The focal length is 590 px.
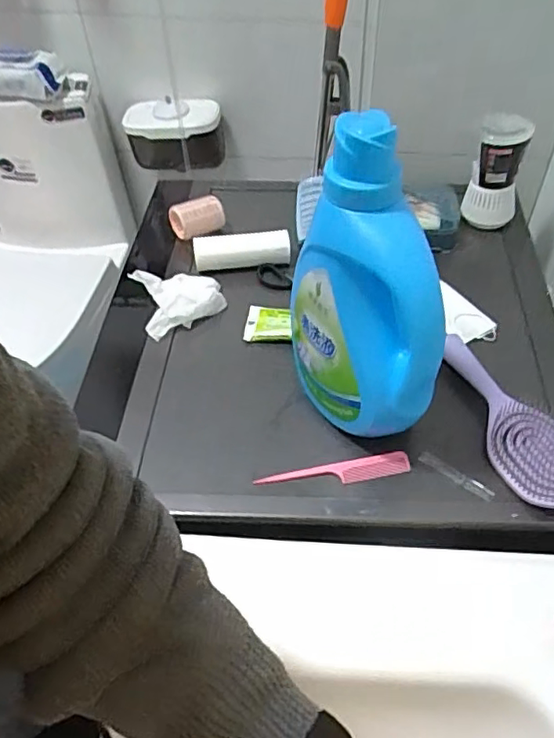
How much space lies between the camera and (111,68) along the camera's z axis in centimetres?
132.1

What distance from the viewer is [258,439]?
61.8 centimetres

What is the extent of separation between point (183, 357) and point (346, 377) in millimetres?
245

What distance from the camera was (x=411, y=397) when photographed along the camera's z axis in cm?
51.5

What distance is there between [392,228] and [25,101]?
3.518ft

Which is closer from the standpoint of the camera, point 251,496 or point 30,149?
point 251,496

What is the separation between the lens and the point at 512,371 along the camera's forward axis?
852 mm

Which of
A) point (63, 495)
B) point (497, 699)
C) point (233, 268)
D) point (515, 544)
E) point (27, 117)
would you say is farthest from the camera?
point (27, 117)

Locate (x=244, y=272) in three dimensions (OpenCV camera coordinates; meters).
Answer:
(-0.041, -0.122, 0.787)

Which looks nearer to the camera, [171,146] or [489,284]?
[489,284]

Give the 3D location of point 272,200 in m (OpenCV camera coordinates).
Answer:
(-0.005, -0.249, 0.920)

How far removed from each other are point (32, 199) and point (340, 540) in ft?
3.926

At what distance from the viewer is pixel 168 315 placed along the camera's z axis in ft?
2.349

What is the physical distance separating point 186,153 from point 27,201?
0.384 meters

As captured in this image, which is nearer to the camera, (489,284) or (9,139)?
(489,284)

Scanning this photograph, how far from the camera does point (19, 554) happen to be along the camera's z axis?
0.239 m

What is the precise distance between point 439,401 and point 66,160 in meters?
1.079

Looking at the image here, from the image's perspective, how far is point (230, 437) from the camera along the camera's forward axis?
631 millimetres

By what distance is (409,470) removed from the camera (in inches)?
22.46

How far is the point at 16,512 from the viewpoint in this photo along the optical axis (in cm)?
23.9

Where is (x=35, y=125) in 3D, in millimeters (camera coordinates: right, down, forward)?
(-490, -492, 1308)

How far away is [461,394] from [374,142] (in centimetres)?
29.0

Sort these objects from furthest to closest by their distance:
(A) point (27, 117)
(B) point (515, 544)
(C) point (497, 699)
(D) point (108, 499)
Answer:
1. (A) point (27, 117)
2. (B) point (515, 544)
3. (C) point (497, 699)
4. (D) point (108, 499)
